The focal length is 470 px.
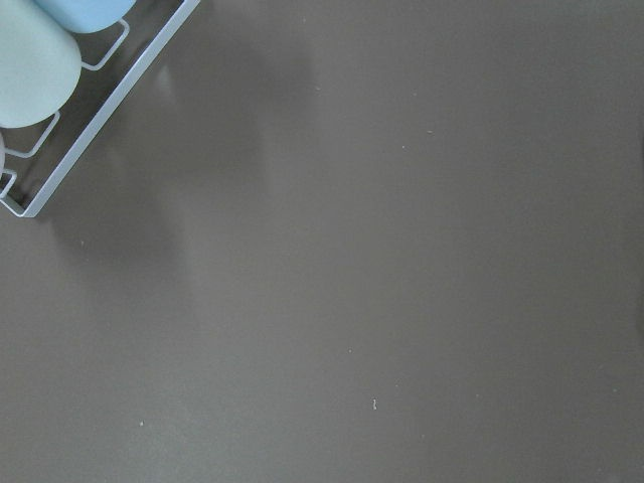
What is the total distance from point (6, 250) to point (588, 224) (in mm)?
452

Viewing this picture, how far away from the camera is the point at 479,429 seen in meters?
0.346

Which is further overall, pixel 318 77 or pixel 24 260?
pixel 24 260

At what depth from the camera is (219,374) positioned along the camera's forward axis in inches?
14.39

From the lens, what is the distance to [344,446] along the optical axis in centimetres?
35.6

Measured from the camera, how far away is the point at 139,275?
371 millimetres

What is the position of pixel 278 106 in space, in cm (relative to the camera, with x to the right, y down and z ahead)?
(-3.4, -10.5, 35.6)

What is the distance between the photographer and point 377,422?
1.160 feet

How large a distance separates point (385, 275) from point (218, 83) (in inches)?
7.68

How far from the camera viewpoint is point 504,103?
339 mm

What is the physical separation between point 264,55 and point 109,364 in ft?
0.892

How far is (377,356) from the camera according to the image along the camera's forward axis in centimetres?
35.3

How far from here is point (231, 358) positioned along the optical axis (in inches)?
14.34

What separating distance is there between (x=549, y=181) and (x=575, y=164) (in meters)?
0.021

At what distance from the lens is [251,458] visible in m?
0.364

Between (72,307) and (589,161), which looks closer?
(589,161)

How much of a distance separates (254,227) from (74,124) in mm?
168

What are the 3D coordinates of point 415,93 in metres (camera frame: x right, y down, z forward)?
(0.068, -0.112, 0.345)

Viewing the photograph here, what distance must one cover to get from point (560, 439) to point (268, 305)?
237 millimetres

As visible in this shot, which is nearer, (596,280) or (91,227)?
(596,280)

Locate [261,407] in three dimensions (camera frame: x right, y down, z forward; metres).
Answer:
(-0.048, 0.126, 0.363)
